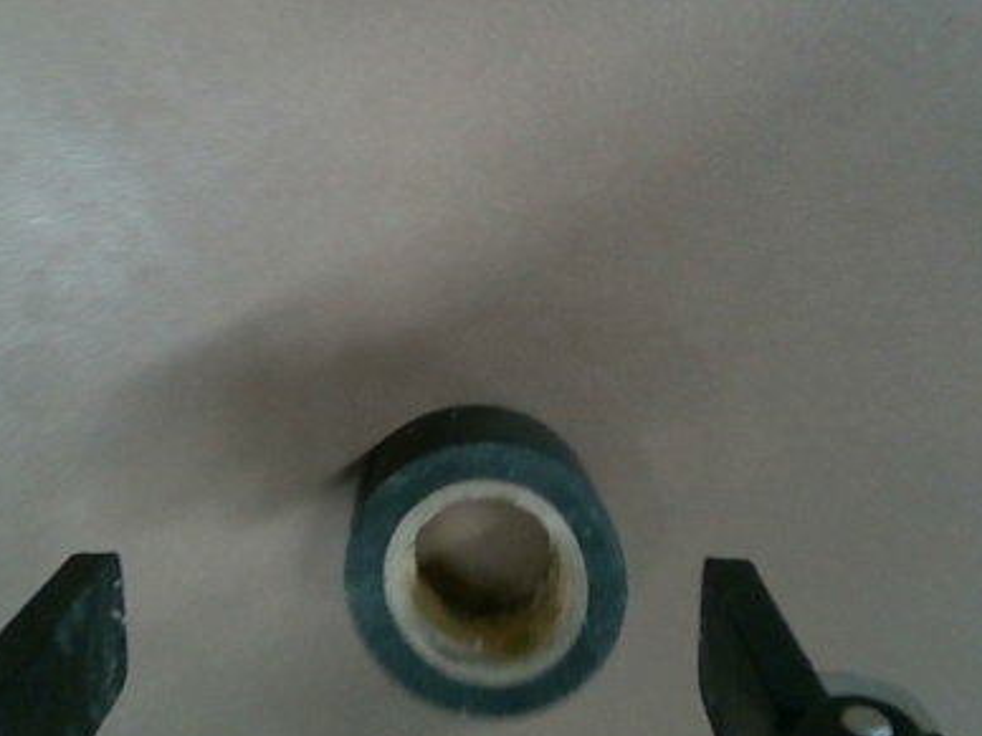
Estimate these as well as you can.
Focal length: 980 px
Prompt: In this picture, how far from the camera is the tape roll at pixel <489, 562>?
Response: 19.4 centimeters

Prompt: Checking alignment with the tape roll at pixel <489, 562>: does the arm go left or right?
Response: Right

